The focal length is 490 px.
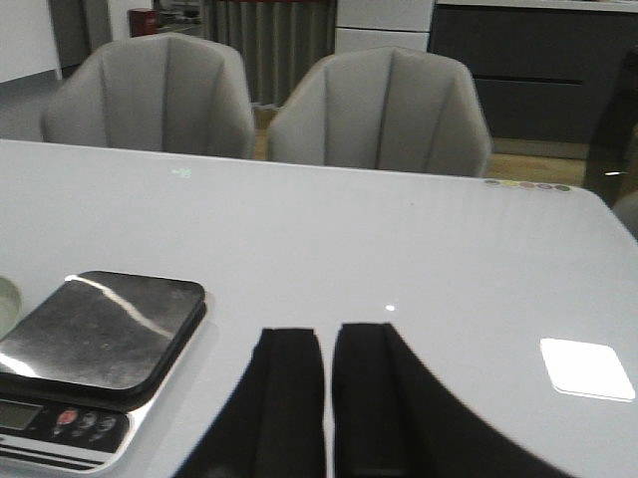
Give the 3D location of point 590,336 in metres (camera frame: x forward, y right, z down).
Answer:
(0.480, 0.266, 0.105)

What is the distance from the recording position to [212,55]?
115.2cm

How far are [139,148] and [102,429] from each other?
3.205 feet

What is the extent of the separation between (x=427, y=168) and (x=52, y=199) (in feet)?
2.417

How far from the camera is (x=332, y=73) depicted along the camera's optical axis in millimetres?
1120

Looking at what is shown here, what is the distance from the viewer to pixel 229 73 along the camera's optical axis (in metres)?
1.128

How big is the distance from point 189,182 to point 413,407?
0.758 m

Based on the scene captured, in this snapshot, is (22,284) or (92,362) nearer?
(92,362)

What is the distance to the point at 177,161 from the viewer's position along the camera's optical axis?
87.7cm

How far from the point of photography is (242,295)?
20.53 inches

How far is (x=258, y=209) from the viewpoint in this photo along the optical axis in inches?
28.05

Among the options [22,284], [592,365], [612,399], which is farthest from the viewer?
[22,284]

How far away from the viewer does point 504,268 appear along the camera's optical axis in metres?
0.588

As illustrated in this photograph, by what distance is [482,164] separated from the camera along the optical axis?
38.42 inches

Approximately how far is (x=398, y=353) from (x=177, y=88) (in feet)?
3.904

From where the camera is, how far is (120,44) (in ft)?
3.823

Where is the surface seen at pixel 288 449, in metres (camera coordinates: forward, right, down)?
(0.072, -0.004, 0.032)

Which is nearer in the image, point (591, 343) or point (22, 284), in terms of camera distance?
point (591, 343)

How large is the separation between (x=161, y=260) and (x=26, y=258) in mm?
156

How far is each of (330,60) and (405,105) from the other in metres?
0.202

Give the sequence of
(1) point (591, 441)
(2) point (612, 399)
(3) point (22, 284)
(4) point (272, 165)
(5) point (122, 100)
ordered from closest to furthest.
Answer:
(1) point (591, 441)
(2) point (612, 399)
(3) point (22, 284)
(4) point (272, 165)
(5) point (122, 100)

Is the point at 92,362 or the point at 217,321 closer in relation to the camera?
the point at 92,362

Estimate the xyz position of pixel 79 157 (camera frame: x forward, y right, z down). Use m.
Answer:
(0.880, -0.421, -0.124)
